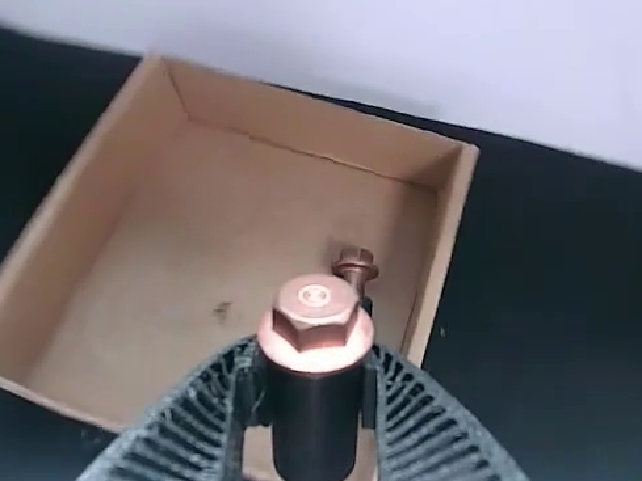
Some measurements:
How far is the cardboard box at 217,247 to the spot at 330,452 in millimetres? Just the number.
154
Compared with the spot at 531,425, is the spot at 345,207 farther from the camera?
Yep.
Determine whether the spot at 330,452 or the cardboard box at 217,247 is closer to the camera.
spot at 330,452
is the spot at 76,254 more distant from the lens than the spot at 206,37
Nope.
Please give distance of the spot at 531,425 from the spot at 76,254. (in millimetres) Just the number.
199
